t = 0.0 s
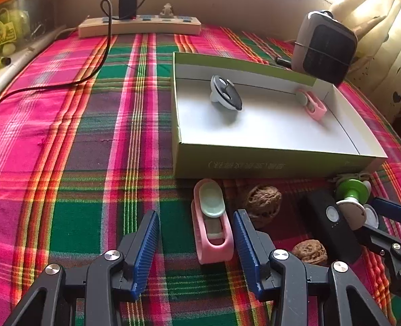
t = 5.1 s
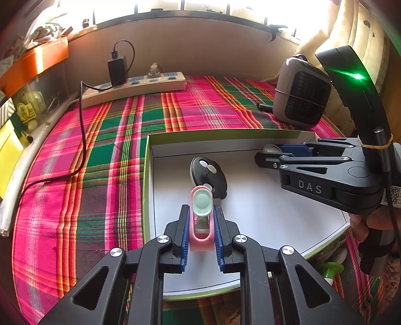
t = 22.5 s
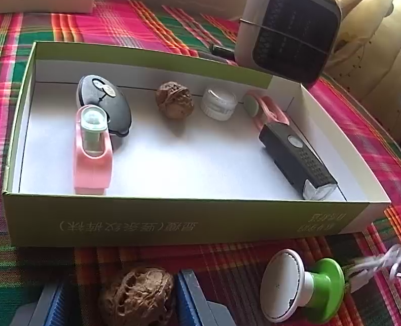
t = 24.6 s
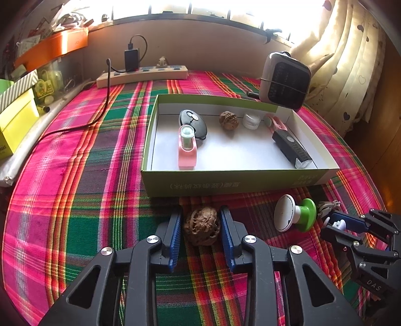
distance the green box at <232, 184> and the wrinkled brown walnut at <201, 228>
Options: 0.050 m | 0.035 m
0.050 m
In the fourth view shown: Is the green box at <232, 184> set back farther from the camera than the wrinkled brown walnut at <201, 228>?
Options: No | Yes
Yes
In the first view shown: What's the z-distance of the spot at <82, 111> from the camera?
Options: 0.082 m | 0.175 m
0.175 m
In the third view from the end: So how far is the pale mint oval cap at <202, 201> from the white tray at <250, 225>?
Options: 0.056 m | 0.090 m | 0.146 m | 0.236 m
0.056 m
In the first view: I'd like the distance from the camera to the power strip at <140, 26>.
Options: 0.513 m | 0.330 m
0.330 m
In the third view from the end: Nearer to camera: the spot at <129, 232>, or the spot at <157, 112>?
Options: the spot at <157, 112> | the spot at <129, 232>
the spot at <129, 232>
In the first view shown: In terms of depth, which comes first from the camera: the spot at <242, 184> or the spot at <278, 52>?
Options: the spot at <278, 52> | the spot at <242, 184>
the spot at <242, 184>
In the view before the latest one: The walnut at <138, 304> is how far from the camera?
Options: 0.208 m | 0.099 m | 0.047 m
0.099 m
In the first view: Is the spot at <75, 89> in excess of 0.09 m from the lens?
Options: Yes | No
Yes
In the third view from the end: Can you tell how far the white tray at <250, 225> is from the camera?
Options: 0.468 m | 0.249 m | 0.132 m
0.132 m
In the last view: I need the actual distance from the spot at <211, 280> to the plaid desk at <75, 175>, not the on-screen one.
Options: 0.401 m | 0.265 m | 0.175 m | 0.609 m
0.175 m
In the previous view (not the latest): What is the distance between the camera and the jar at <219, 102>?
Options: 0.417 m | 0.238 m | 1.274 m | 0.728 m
0.238 m
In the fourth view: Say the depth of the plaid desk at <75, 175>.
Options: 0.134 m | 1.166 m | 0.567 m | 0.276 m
0.134 m
